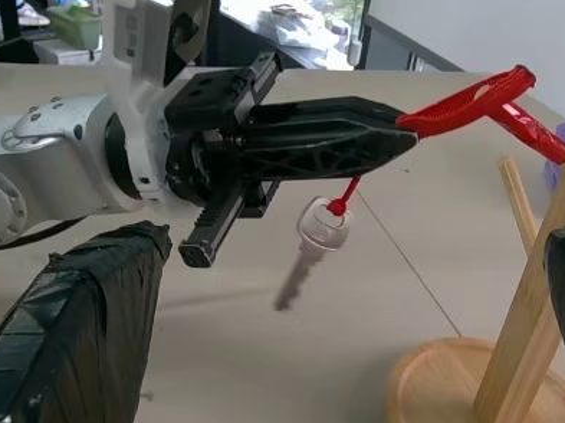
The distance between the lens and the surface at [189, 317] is 14.9 inches.
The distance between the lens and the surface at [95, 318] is 2.9 inches.
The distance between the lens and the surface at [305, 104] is 9.4 inches.
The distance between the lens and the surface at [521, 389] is 11.2 inches.
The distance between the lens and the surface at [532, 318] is 10.4 inches.
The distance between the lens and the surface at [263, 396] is 13.1 inches.
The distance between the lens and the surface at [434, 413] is 12.5 inches.
